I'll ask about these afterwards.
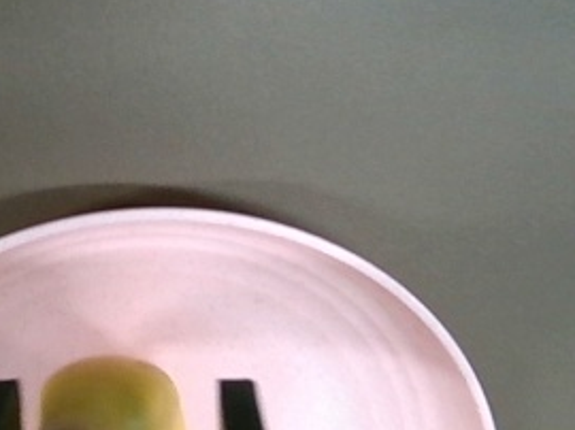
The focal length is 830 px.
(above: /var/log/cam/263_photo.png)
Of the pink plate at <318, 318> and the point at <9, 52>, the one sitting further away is the pink plate at <318, 318>.
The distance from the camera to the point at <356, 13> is 0.211 meters.
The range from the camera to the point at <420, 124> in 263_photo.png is 0.226 meters.
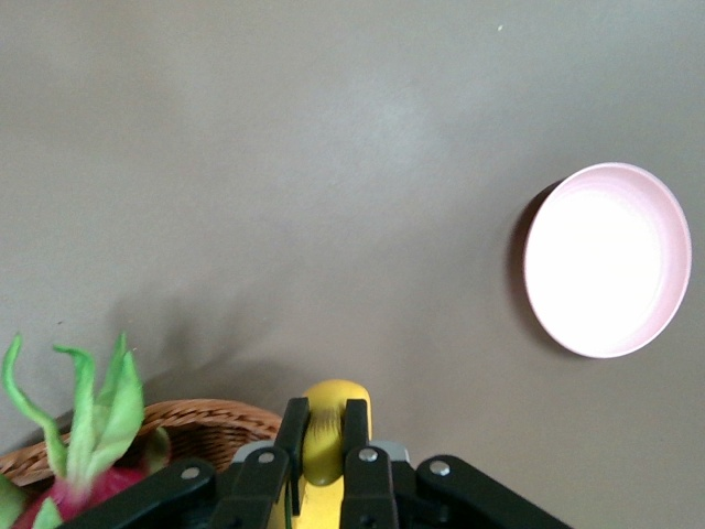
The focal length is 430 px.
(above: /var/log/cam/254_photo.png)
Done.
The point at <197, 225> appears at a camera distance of 0.367 meters.
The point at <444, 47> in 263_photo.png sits 0.220 meters from the camera.
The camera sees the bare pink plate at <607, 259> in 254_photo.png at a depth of 0.450 meters.
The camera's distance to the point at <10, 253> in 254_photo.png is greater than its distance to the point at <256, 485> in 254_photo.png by 0.234 meters.
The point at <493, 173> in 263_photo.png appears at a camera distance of 0.236 meters.
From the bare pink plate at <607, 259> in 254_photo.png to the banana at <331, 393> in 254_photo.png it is 0.401 meters.
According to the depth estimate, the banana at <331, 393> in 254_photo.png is 0.166 meters from the camera.
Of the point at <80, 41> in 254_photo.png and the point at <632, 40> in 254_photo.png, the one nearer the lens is the point at <80, 41> in 254_photo.png.
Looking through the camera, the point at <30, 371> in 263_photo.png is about 0.218 meters away.
